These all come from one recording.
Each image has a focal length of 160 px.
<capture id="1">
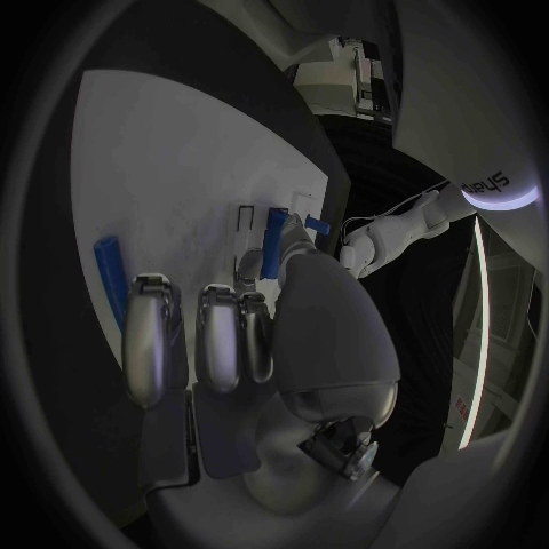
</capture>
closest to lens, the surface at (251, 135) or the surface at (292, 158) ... the surface at (251, 135)
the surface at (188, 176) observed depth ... 9.0 centimeters
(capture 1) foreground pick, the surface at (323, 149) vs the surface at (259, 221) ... the surface at (259, 221)
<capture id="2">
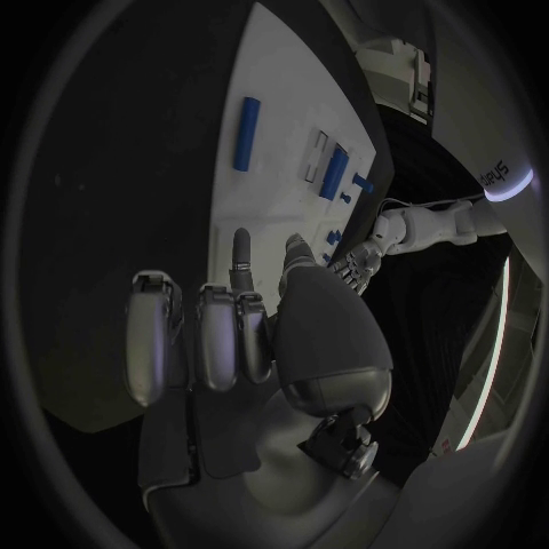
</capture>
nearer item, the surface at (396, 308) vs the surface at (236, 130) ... the surface at (236, 130)
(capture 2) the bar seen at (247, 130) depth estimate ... 10.4 centimeters
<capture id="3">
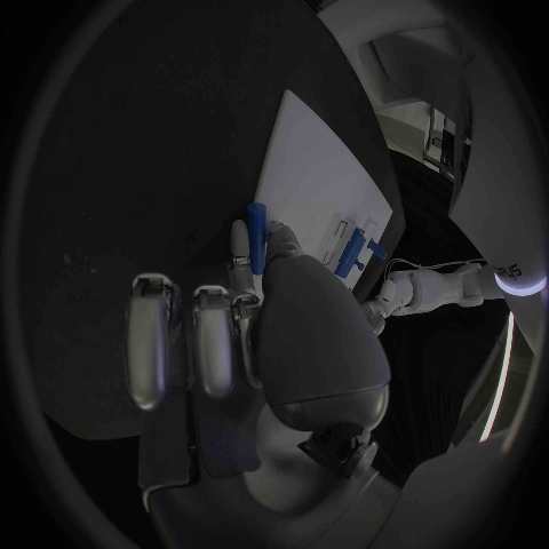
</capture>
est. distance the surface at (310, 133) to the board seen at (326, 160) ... 3.3 centimeters
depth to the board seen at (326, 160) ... 13.3 centimeters
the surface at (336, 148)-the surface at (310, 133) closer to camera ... the surface at (310, 133)
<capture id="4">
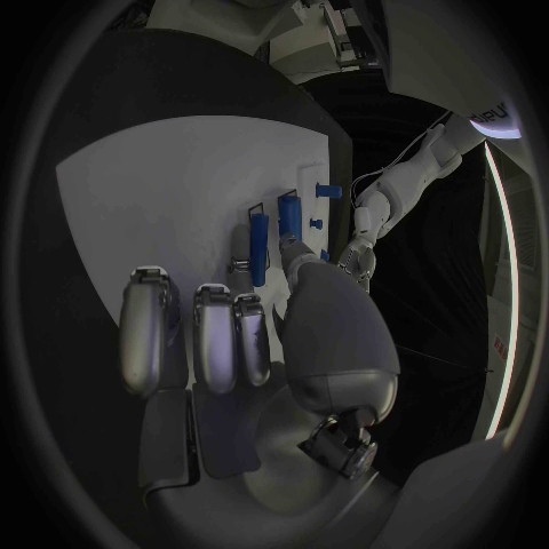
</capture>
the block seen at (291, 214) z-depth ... 15.3 centimeters
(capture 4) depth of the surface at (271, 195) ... 16.3 centimeters
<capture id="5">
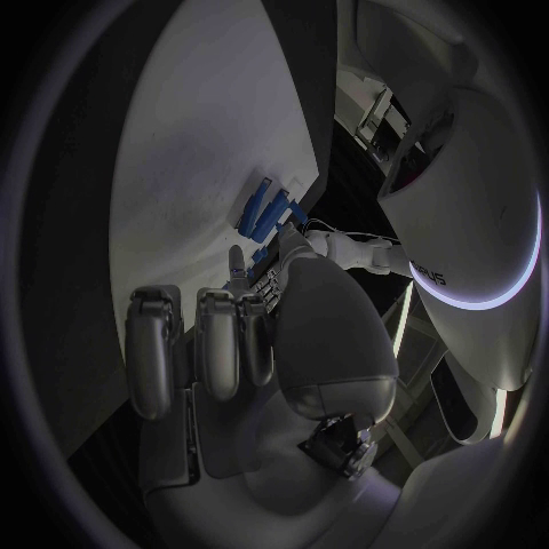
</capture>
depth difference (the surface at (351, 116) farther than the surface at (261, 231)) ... 68.0 centimeters
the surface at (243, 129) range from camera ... 8.7 centimeters
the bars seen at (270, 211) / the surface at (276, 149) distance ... 6.0 centimeters
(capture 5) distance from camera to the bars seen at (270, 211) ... 18.2 centimeters
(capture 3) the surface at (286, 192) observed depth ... 12.7 centimeters
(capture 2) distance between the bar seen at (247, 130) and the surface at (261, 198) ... 6.7 centimeters
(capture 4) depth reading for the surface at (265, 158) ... 14.6 centimeters
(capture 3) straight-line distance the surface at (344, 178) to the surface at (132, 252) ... 21.8 centimeters
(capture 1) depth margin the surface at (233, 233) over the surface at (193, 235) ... 3.4 centimeters
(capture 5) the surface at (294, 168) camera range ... 21.0 centimeters
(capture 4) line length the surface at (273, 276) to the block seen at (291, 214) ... 7.0 centimeters
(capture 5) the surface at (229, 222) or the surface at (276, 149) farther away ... the surface at (229, 222)
